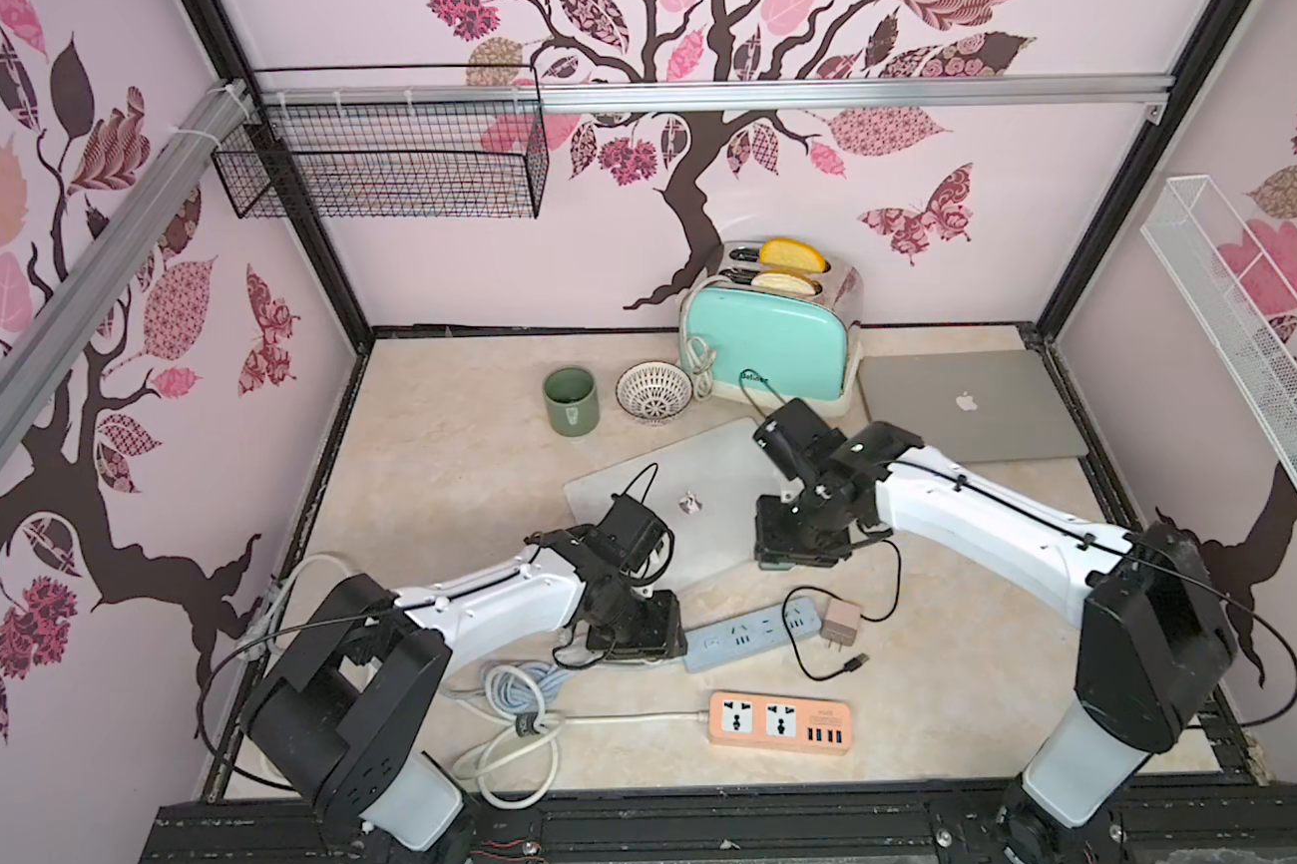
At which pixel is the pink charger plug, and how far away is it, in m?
(839, 621), 0.889 m
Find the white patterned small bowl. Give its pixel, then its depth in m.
(650, 390), 1.132 m
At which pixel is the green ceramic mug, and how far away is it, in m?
(572, 392), 1.085 m
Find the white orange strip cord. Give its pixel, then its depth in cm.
(651, 716), 83.7 cm
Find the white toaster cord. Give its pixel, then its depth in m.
(698, 357), 1.043 m
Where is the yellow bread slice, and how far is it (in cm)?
(783, 252), 106.5 cm
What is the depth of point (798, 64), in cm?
93.5
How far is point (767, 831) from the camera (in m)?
0.77
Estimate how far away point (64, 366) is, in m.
0.62
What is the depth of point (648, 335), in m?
1.24
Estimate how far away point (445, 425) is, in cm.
111.3
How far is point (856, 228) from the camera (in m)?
1.13
